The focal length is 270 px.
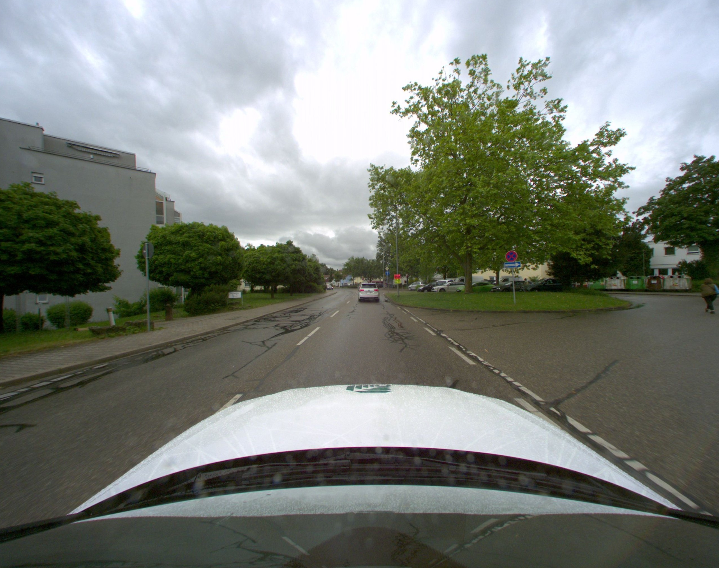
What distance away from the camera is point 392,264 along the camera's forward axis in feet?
188

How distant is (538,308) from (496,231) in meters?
4.64

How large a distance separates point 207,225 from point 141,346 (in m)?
13.9

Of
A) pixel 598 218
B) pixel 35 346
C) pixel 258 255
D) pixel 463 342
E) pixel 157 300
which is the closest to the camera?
pixel 463 342

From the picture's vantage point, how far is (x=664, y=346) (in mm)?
6124

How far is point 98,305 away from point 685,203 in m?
53.7

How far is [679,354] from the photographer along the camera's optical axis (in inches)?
218

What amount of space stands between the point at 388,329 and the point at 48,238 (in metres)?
11.2

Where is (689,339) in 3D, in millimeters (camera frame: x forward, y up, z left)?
(6806, -1402, -8473)

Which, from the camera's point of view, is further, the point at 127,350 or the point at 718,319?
the point at 718,319

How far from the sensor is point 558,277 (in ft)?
69.9

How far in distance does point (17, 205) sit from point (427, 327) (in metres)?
14.0

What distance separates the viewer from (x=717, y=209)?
23.7 metres

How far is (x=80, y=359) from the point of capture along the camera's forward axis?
646cm

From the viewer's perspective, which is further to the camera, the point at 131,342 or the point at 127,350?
the point at 131,342

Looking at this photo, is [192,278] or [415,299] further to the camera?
[415,299]

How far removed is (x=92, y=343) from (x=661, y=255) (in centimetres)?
6359

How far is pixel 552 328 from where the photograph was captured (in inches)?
346

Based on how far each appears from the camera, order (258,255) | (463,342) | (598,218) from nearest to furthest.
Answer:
(463,342) → (598,218) → (258,255)

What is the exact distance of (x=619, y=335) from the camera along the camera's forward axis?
24.6 ft

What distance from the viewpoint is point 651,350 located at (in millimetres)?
5841

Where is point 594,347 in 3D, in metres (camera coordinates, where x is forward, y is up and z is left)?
(6.31, -1.47, -5.55)

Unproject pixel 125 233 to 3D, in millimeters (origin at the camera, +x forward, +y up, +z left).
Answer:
(21927, 3968, 18559)
